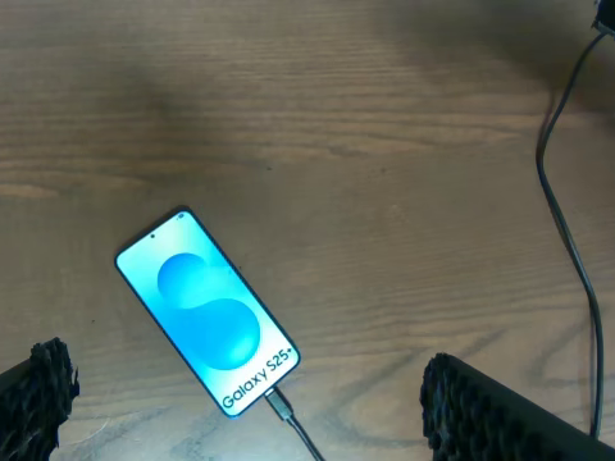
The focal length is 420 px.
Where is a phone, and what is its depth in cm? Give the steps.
Pixel: (235, 346)
Edge pixels: (148, 230), (267, 389)
Apparent size = √((267 − 148)² + (389 − 230)²) = 199 px
Actual size ≈ 15.6 cm
Depth = focal length × actual size / apparent size = 420 × 15.6 / 199 = 32.9 cm
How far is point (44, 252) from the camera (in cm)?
32.9
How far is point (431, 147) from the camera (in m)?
0.40
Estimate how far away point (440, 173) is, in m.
0.40
